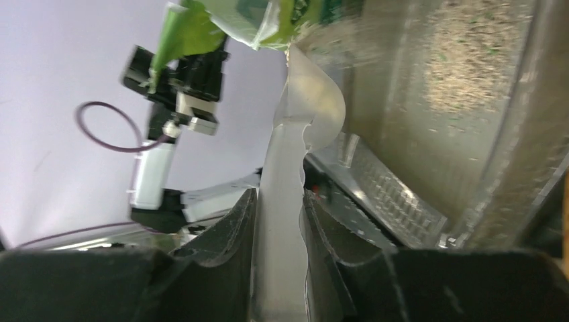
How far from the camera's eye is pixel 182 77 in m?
0.44

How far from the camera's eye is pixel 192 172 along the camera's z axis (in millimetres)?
1008

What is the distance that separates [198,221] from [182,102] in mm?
360

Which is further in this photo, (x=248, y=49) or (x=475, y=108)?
(x=248, y=49)

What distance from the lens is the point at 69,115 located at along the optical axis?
2.704ft

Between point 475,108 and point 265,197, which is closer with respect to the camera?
point 265,197

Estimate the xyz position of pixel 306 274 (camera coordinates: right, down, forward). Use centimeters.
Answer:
(0.9, 4.2, 10.7)

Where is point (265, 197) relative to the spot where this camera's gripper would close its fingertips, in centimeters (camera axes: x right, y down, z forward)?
(-0.6, -0.1, -1.3)

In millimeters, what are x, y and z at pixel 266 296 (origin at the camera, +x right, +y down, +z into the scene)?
(-6, 51, 109)

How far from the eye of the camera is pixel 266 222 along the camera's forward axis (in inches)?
5.02

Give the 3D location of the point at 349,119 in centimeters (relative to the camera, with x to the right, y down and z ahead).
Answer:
(9.6, -6.0, 41.6)

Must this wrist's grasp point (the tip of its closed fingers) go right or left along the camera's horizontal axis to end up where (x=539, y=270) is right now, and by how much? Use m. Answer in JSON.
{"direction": "right", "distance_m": 0.031}

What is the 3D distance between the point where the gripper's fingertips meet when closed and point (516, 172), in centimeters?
19.7

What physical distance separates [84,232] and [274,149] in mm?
1093

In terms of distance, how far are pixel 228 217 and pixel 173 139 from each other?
494 mm

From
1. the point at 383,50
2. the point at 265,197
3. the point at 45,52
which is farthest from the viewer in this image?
the point at 45,52

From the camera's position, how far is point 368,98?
40.7cm

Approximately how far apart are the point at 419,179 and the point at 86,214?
1.03 m

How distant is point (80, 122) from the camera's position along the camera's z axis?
0.84 metres

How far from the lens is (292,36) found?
31.5cm

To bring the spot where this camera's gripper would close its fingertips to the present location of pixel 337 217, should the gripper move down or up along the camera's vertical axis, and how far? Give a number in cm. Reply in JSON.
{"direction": "down", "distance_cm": 11.3}

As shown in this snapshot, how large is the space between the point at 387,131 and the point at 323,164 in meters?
0.29

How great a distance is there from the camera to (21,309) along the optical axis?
0.099 ft

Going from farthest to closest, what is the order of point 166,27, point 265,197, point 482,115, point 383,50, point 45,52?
1. point 45,52
2. point 383,50
3. point 166,27
4. point 482,115
5. point 265,197

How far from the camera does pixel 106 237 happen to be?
98.8 cm

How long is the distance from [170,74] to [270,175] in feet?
1.22

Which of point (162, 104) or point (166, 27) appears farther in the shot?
point (162, 104)
